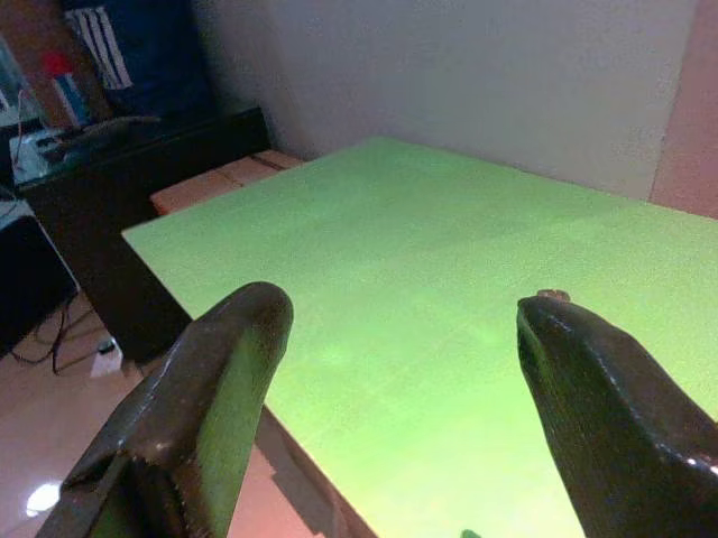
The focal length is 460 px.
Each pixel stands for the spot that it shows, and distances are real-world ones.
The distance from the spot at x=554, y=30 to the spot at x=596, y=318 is 0.510 meters.
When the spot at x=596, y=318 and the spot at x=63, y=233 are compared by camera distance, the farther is the spot at x=63, y=233.
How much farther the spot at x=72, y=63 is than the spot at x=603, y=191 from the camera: 0.589 meters.
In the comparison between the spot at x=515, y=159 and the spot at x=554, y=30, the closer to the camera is the spot at x=554, y=30.
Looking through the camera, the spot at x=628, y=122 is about 0.471 meters away.
